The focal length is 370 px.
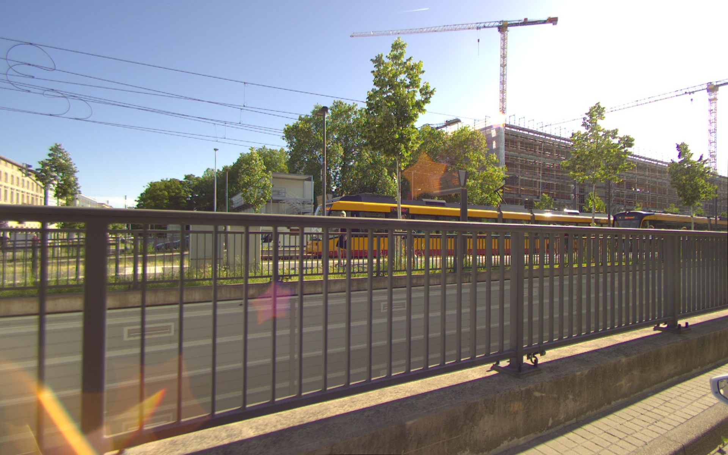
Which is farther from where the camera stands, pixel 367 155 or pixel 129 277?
pixel 367 155

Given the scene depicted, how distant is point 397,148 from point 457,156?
44696mm

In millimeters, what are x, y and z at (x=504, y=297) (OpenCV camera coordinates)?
(3992, 1853, 10790)

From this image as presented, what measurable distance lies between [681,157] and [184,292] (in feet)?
83.3

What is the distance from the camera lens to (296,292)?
760 centimetres

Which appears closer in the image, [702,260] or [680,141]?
[702,260]

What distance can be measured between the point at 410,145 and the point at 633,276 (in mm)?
8241

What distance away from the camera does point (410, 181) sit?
51757mm

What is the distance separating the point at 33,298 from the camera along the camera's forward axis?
5610 millimetres

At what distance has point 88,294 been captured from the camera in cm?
596

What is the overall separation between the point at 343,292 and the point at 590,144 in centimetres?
1272

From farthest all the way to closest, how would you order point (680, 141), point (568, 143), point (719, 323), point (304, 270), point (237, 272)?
point (680, 141)
point (568, 143)
point (304, 270)
point (237, 272)
point (719, 323)

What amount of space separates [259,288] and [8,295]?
369cm

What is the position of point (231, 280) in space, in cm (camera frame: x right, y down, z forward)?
(-267, 95, 736)

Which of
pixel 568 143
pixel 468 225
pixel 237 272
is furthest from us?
pixel 568 143

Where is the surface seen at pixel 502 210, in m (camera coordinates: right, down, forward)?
(9.09, -1.28, 24.98)

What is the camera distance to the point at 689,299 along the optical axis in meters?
4.18

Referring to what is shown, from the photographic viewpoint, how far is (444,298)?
967 cm

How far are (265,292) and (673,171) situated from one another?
23.6m

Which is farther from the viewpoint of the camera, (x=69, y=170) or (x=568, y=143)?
(x=69, y=170)

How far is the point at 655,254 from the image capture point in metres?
3.81

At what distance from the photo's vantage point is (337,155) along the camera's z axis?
178ft

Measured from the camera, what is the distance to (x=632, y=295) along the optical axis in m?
3.44
